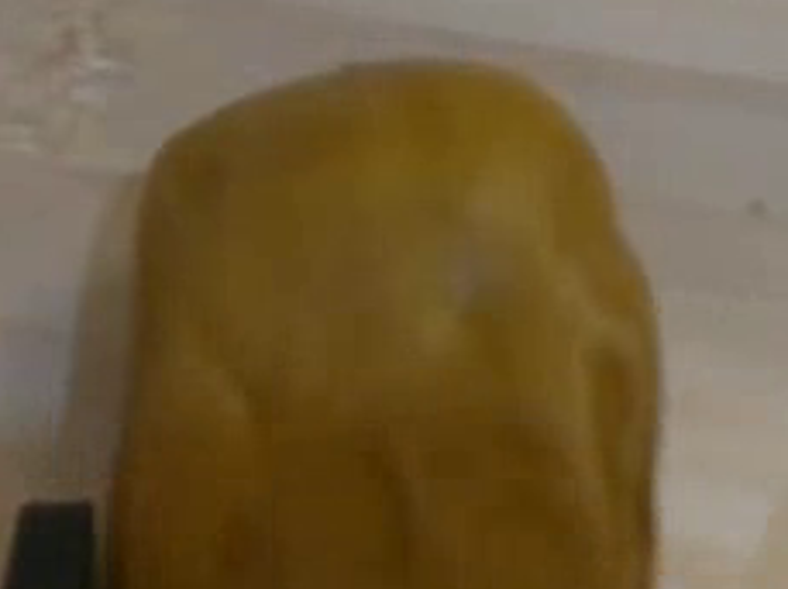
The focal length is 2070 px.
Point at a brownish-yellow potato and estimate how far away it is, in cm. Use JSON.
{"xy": [380, 521], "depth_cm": 19.1}
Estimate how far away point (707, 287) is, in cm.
24.6
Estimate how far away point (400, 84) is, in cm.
21.2
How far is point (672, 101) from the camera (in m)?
0.252
